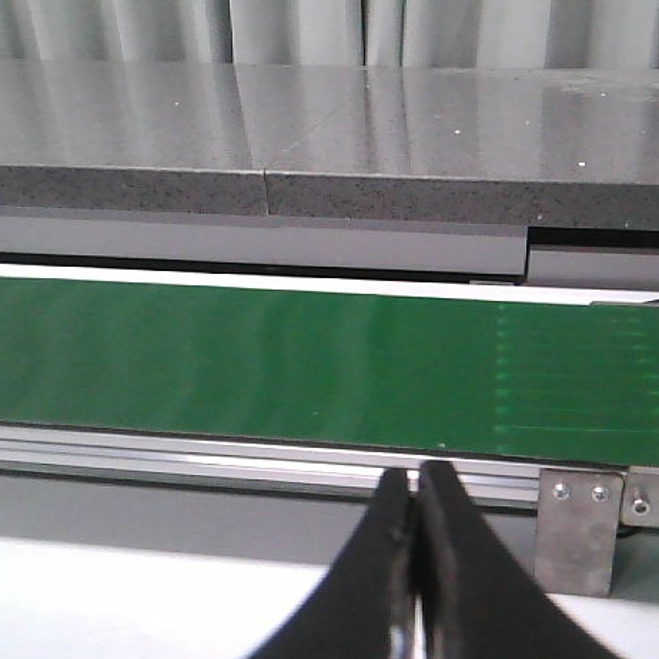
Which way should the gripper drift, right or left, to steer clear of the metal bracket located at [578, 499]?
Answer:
left
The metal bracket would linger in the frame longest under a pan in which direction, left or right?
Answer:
right
